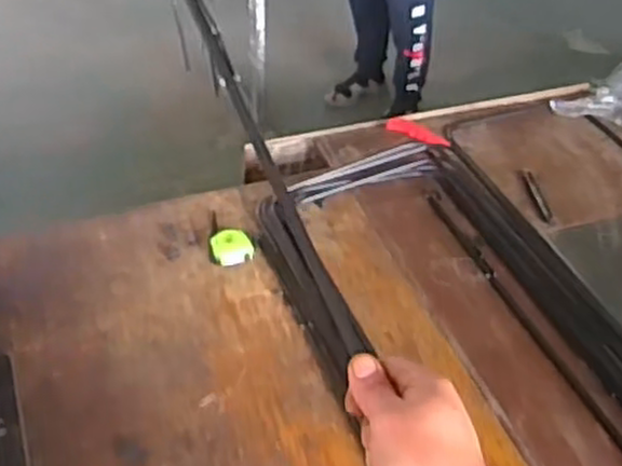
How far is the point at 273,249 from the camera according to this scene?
1.301 meters

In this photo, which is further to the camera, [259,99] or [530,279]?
[259,99]

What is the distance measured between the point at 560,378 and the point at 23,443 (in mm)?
730

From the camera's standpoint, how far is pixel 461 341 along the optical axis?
117.7cm

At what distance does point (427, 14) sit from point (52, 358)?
6.382ft

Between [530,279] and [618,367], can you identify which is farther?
[530,279]

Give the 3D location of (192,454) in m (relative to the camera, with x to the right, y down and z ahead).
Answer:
(-0.151, 0.287, 1.028)

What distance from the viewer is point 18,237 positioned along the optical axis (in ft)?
4.355

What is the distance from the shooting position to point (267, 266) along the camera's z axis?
128.1 centimetres

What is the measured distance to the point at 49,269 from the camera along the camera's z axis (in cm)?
128.2

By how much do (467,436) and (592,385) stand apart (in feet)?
2.194

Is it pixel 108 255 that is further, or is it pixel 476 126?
pixel 476 126

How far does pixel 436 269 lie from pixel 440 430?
2.689ft

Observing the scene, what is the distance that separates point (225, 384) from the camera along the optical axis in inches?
43.97

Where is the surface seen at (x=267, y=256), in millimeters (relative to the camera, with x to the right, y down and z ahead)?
(-68, 39, 1296)

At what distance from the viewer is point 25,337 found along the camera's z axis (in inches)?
46.73

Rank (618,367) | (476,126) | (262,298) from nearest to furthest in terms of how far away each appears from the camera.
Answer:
(618,367)
(262,298)
(476,126)

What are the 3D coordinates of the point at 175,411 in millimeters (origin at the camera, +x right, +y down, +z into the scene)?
(-181, 242, 1084)

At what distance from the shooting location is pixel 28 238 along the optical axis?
1322mm

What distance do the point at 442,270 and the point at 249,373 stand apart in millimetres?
368

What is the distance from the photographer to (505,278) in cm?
127.3

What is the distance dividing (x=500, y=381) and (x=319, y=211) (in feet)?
1.510

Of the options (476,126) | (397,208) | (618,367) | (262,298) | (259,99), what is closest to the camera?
(618,367)
